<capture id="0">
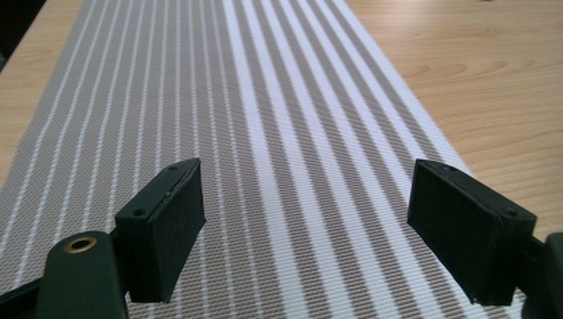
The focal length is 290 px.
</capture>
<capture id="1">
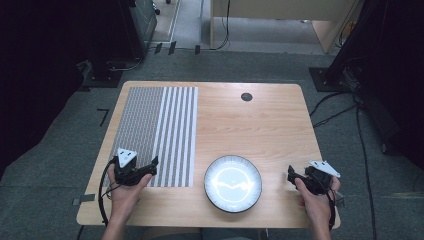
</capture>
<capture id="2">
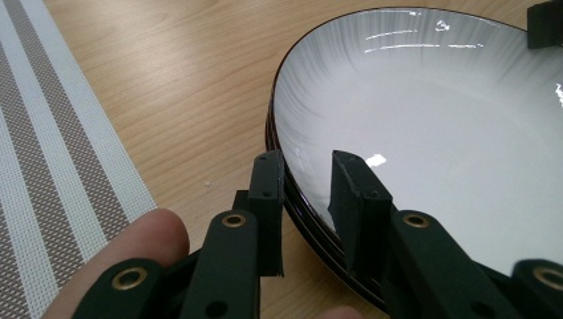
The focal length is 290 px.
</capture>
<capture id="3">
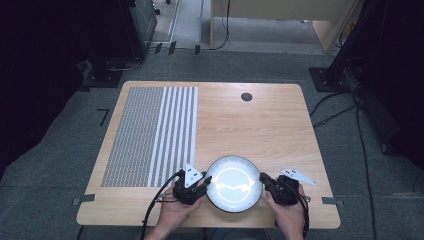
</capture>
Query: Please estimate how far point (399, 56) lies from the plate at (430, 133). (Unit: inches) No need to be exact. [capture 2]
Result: Close to 2 in.
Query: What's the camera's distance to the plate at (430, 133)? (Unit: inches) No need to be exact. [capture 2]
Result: 7 in or so.
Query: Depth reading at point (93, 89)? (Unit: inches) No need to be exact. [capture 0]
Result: It's 9 in away.
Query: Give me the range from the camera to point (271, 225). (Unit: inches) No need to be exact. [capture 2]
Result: Approximately 3 in.
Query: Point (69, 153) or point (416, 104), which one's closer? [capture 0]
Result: Going with point (69, 153).
